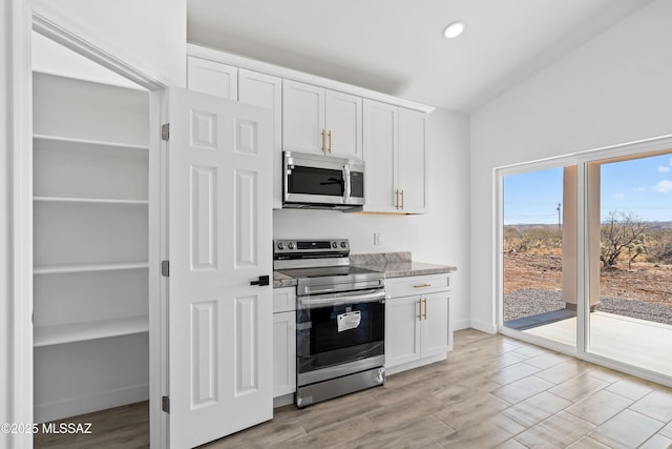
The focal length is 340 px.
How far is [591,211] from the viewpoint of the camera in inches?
129

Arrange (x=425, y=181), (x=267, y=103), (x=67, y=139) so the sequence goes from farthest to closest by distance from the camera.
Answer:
(x=425, y=181), (x=267, y=103), (x=67, y=139)

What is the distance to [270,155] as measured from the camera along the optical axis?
229 cm

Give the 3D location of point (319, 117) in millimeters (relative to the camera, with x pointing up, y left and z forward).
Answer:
(904, 137, 2898)

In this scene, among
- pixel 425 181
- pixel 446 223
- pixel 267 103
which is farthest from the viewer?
pixel 446 223

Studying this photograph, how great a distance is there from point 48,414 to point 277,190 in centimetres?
216

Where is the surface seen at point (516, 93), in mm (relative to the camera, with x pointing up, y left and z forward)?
(1450, -1990, 3793)

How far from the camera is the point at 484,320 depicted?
4.18 metres

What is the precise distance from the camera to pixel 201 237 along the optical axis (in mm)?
2039

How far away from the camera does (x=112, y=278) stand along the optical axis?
249 centimetres

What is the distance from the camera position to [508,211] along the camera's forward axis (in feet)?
13.3

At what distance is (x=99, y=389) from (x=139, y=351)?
1.08ft

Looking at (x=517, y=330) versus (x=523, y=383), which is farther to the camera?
(x=517, y=330)

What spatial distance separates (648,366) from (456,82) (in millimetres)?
3113

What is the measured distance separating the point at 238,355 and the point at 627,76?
3809mm

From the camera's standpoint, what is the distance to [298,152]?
9.07ft

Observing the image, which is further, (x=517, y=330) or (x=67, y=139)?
(x=517, y=330)

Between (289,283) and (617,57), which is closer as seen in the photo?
(289,283)

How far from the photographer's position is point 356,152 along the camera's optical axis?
3.10 metres

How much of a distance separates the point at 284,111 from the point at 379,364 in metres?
2.17

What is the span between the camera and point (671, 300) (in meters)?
2.82

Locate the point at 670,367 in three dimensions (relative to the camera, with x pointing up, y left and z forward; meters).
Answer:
(-1.16, -2.71, 2.79)

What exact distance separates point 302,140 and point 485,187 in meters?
2.49
